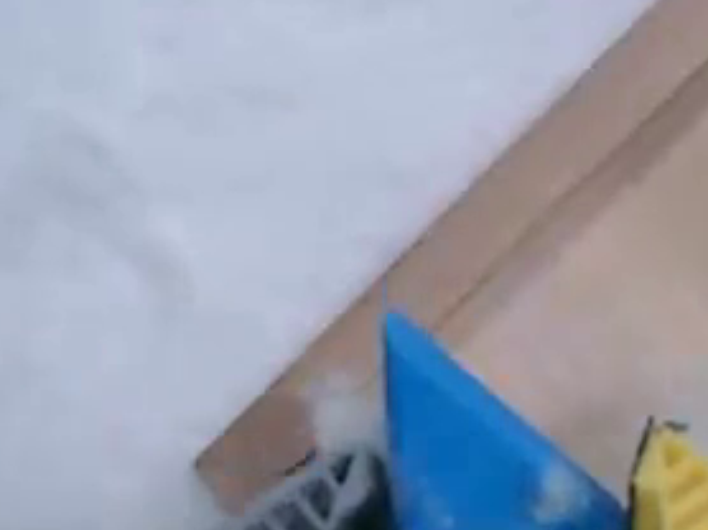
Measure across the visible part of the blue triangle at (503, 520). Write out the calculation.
Actual size ≈ 2.4 cm
Edges: (399, 526), (625, 515)
Apparent size = √((625 − 399)² + (526 − 515)²) = 226 px
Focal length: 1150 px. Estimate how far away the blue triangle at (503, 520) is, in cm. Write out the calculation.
Distance = focal length × actual size / apparent size = 1150 × 2.4 / 226 = 12.2 cm
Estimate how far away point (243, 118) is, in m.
0.158
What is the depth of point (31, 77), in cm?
16.0
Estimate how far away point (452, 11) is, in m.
0.155
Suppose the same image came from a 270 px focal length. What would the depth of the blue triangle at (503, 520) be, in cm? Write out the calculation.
Distance = focal length × actual size / apparent size = 270 × 2.4 / 226 = 2.9 cm
